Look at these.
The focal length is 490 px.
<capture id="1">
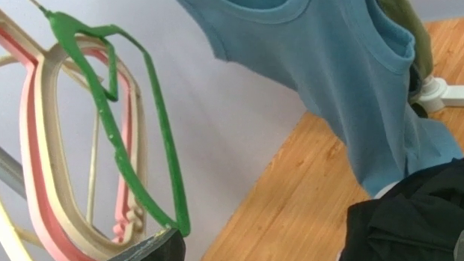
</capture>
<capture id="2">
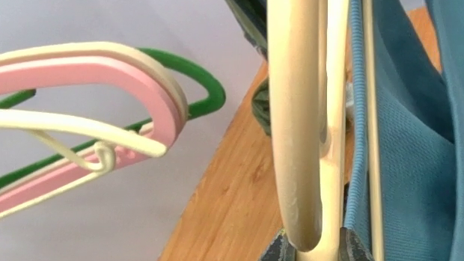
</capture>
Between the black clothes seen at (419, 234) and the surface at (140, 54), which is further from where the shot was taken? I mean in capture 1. surface at (140, 54)
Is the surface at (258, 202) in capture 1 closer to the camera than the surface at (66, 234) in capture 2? no
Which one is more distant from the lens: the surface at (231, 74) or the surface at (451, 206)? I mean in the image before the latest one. surface at (231, 74)
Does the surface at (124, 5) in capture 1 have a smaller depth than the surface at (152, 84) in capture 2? no
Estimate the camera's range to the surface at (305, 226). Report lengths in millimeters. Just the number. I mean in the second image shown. 102
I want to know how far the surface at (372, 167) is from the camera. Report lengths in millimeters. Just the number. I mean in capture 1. 591
